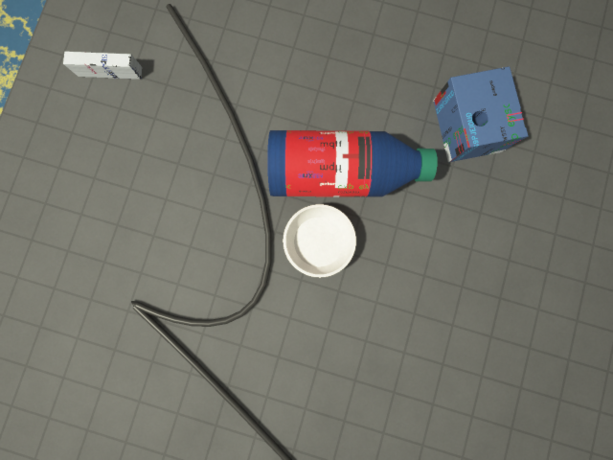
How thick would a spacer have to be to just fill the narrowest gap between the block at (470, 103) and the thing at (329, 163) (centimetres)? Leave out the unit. 2.6
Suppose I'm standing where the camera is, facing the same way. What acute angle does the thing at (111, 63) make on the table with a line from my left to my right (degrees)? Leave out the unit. 3
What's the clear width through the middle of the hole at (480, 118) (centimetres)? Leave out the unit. 1.4
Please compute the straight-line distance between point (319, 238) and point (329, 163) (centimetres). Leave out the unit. 8.0
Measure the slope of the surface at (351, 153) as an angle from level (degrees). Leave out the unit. 1
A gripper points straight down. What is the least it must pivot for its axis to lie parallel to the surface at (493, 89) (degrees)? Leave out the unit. 90
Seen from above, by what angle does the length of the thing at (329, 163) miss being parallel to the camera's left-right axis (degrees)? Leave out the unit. 0
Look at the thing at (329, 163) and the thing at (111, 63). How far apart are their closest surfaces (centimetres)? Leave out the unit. 15.3
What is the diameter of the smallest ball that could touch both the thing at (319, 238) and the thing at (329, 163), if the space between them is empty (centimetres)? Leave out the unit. 0.7
